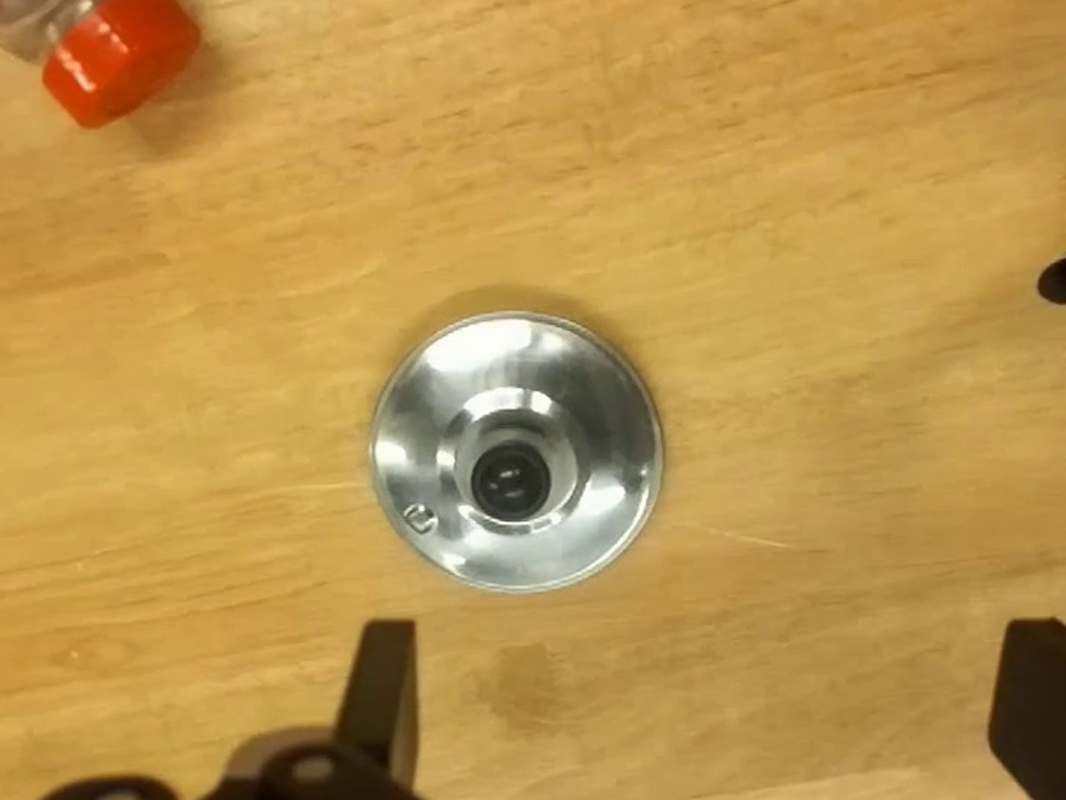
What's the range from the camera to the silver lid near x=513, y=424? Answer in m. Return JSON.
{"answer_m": 0.341}
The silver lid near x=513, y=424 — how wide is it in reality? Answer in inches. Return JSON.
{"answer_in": 3.7}
